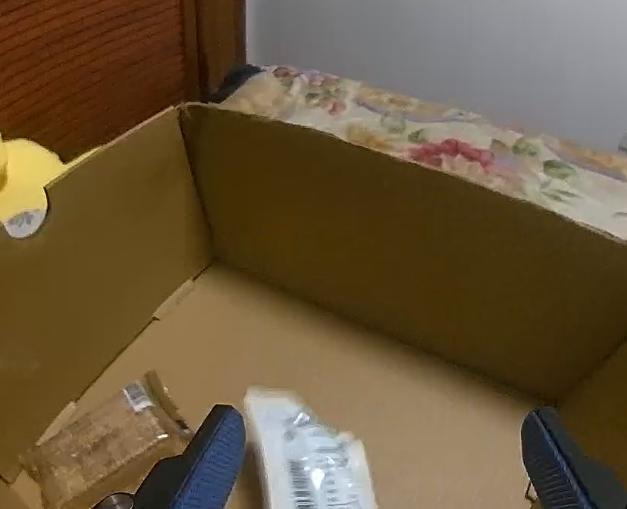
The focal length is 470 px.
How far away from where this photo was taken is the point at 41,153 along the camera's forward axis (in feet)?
2.07

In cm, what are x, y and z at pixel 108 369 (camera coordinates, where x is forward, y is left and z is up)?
(27.4, 13.4, -7.0)

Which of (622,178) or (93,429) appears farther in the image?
(622,178)

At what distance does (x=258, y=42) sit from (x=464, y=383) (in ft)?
7.21

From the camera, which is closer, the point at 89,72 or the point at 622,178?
the point at 89,72

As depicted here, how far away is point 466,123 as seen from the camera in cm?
111.6

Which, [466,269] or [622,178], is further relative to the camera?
[622,178]

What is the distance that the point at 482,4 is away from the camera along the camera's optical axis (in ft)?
5.05

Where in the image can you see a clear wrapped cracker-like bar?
(108, 447)

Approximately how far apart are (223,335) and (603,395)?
0.739ft

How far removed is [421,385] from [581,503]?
0.20 meters

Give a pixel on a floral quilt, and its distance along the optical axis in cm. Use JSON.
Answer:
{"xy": [547, 159], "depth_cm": 100.6}

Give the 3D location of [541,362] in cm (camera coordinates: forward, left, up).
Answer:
(23.5, -12.7, -6.0)

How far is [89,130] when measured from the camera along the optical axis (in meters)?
0.92

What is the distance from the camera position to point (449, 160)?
1006 mm

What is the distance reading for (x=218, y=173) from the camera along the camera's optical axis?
0.955 ft

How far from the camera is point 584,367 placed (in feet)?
0.72

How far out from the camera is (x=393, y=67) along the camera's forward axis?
1.89 metres

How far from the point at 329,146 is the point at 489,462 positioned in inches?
7.47
